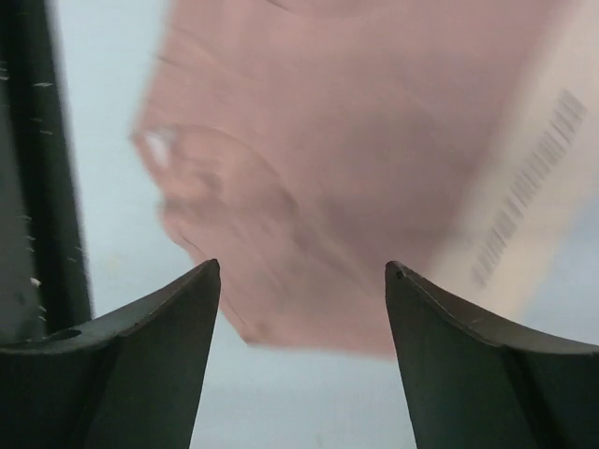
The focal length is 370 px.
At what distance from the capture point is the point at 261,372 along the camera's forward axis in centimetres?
27.0

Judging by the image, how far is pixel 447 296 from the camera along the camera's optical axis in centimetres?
10.4

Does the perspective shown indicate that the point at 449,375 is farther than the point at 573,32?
No

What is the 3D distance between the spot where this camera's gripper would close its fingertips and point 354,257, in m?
0.10

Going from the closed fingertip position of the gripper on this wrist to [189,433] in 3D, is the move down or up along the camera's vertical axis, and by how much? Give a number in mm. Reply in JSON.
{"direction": "down", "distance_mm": 44}

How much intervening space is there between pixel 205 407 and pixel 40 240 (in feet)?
0.56

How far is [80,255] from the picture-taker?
256mm

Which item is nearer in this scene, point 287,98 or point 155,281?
point 287,98

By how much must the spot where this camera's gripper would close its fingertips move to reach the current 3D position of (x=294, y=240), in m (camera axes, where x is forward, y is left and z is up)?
(0.095, 0.005, 0.008)

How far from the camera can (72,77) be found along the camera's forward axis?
223 millimetres

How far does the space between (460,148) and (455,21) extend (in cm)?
7.4

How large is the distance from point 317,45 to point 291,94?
32 mm

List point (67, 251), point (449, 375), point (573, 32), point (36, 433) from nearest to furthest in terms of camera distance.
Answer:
point (36, 433)
point (449, 375)
point (573, 32)
point (67, 251)

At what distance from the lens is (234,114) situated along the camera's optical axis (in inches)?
8.89

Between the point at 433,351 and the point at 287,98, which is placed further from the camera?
the point at 287,98

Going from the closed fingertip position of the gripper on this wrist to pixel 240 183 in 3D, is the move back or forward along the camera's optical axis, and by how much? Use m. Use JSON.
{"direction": "forward", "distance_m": 0.087}

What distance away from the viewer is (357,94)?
0.728 feet

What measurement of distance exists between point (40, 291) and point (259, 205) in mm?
169

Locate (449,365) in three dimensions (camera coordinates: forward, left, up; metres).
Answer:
(0.079, -0.032, -0.030)

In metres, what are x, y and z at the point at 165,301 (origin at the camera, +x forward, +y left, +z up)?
(0.098, 0.037, -0.020)

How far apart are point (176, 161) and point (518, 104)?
0.710 ft

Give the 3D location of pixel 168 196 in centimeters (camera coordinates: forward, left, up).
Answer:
(23.9, 8.8, 2.0)

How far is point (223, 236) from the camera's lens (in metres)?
0.24

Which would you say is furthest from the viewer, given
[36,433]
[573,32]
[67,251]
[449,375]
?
[67,251]

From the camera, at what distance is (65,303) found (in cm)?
26.8

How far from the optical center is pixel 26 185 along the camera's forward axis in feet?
0.79

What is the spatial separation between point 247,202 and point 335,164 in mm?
62
